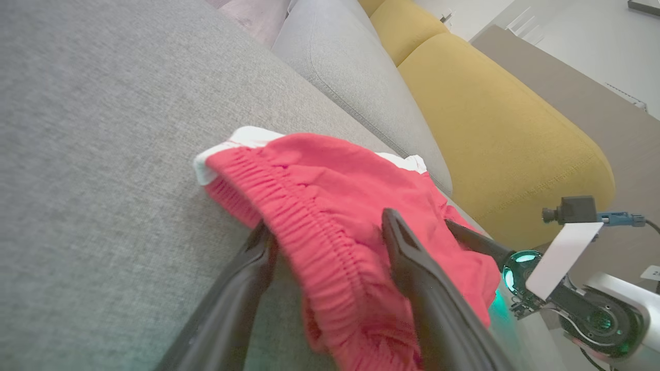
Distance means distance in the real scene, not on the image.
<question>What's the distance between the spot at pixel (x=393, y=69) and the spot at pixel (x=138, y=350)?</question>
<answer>116 cm</answer>
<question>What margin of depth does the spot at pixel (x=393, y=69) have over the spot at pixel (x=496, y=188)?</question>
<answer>34 cm</answer>
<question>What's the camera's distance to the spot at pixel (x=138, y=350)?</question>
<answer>7 cm</answer>
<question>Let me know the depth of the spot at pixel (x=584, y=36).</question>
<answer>125 cm</answer>
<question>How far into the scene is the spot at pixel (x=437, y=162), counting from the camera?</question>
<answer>68 cm</answer>
